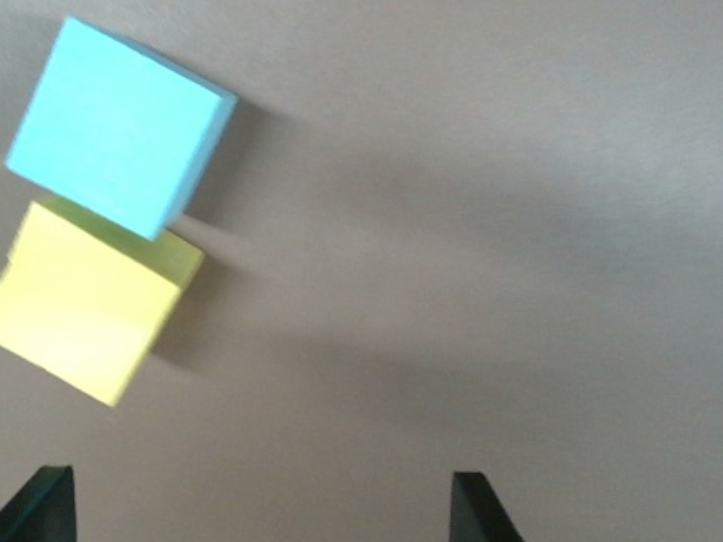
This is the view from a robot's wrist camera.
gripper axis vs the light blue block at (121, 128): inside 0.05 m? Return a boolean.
False
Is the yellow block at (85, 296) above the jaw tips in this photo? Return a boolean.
True
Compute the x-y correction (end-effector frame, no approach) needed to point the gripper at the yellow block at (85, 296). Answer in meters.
Left: 0.074 m, then up: 0.042 m
